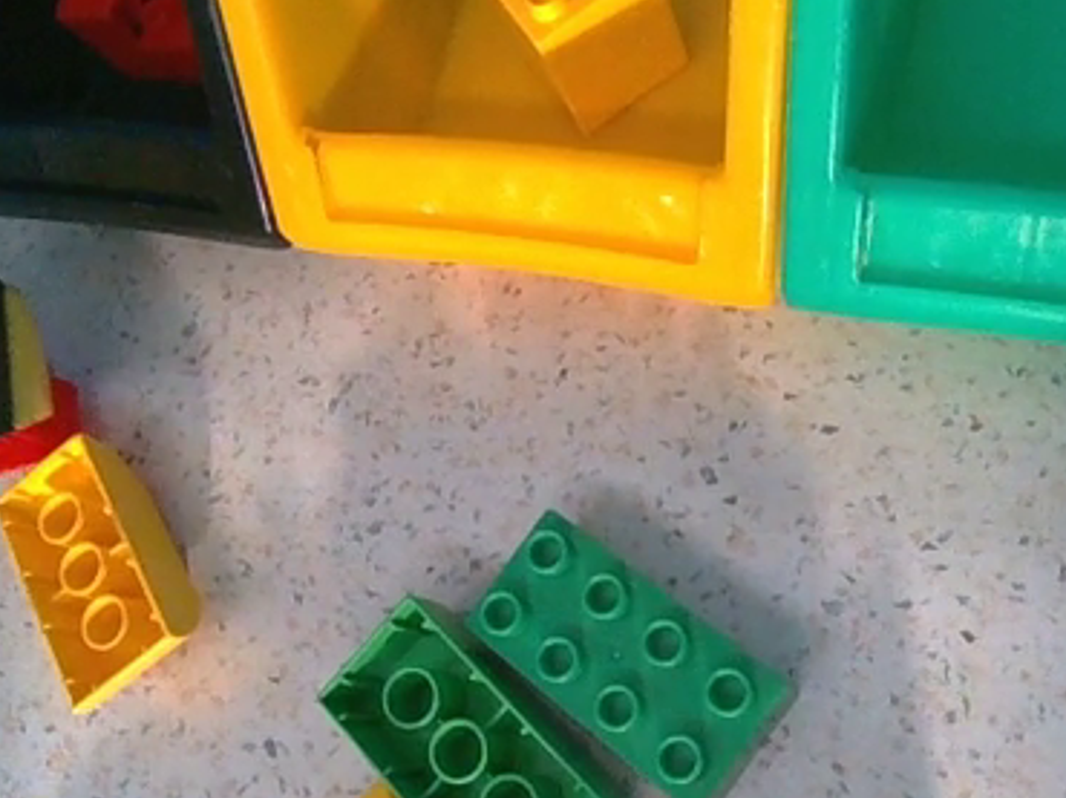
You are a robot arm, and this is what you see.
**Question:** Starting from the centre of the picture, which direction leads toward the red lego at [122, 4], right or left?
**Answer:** left

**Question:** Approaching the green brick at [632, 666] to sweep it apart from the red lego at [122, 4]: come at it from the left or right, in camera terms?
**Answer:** left

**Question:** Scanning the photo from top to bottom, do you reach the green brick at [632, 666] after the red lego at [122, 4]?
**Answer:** yes

